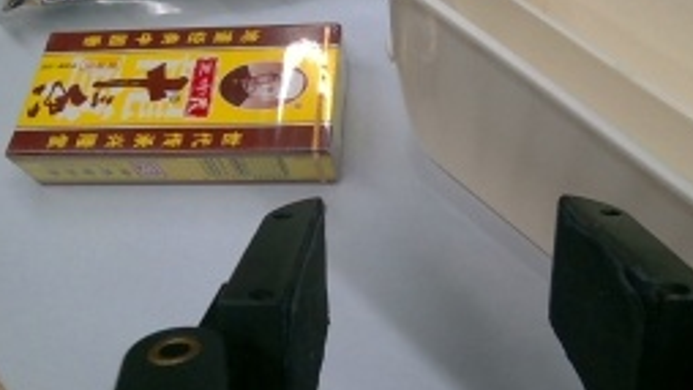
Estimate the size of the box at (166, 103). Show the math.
Physical size ≈ 12.1 cm
Opposite edges: (23, 103), (342, 103)
Apparent size = 342 - 23 = 319 px
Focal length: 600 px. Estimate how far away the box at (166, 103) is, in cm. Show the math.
Distance from the camera = focal length · physical size / apparent size = 600 · 12.1 / 319 = 22.8 cm
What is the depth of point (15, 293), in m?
0.214
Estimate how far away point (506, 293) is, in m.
0.201
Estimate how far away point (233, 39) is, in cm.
23.1
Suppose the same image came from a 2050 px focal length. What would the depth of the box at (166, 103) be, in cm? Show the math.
Distance from the camera = focal length · physical size / apparent size = 2050 · 12.1 / 319 = 77.8 cm
